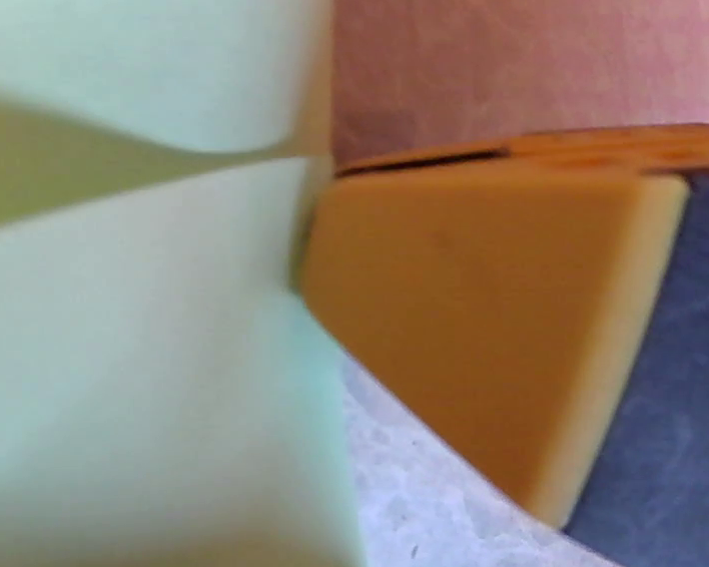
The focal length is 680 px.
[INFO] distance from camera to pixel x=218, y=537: 81 millimeters
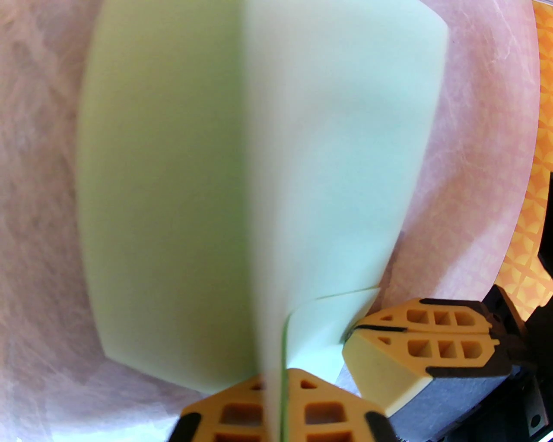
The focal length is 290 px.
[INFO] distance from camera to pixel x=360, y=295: 104 millimeters
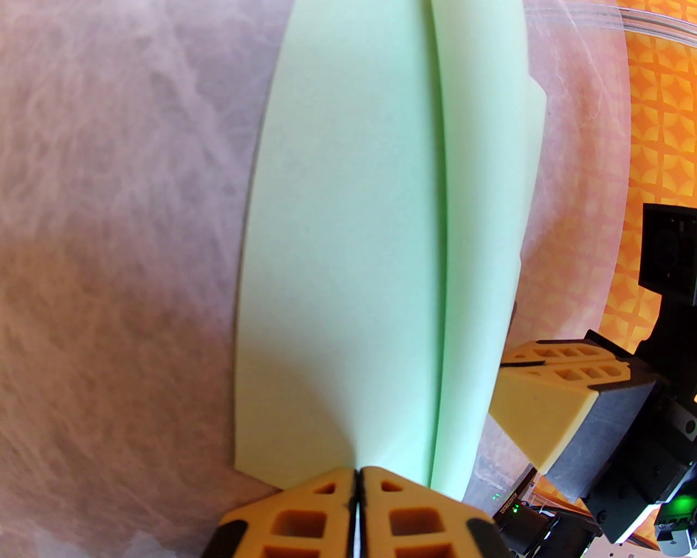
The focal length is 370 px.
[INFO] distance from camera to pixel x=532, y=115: 101 millimeters
